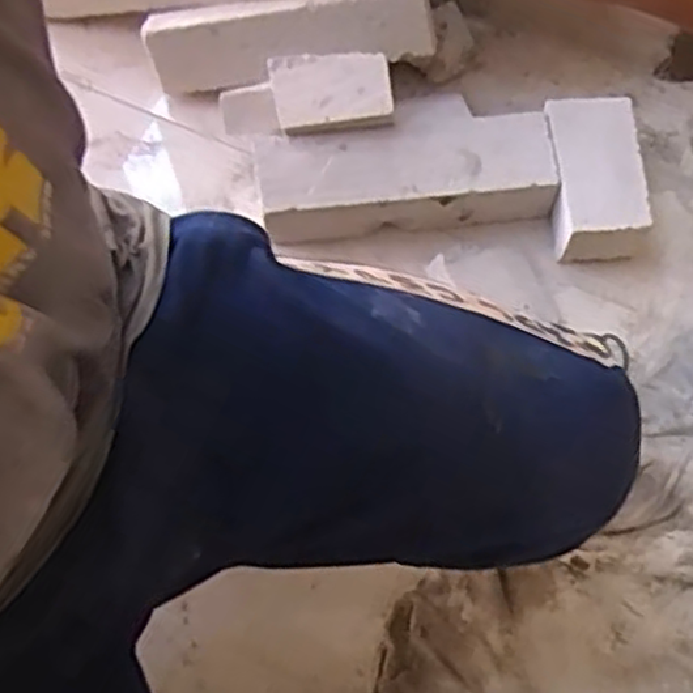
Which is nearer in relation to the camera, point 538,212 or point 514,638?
point 514,638

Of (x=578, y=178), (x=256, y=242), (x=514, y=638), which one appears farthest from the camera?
(x=578, y=178)

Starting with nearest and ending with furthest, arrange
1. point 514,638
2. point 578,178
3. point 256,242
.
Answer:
point 256,242 < point 514,638 < point 578,178

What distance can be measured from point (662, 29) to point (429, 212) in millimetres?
340

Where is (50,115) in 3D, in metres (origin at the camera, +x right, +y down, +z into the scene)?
(-0.090, -0.071, 0.280)

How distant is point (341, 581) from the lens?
2.661ft

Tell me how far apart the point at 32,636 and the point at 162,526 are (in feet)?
0.307

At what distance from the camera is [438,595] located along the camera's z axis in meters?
0.795

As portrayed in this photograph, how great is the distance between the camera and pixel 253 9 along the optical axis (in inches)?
36.21

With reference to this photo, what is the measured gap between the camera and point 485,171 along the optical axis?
87.1cm

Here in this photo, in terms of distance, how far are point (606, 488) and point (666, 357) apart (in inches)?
12.33

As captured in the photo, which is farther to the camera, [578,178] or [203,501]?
[578,178]

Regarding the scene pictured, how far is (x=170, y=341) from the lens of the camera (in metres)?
0.583

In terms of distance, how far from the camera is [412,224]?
3.057ft

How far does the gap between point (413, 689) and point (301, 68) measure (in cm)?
58.4

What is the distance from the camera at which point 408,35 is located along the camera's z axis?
35.67 inches

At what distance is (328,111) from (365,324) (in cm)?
36.8

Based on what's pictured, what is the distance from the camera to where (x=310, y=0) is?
0.903 metres

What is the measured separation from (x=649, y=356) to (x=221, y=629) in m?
0.477

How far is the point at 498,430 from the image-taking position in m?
0.577

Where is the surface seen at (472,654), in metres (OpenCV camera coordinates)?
(0.109, 0.264, 0.780)

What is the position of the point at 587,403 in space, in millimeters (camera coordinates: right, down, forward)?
(162, 38, 596)

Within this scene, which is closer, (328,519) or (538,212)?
(328,519)
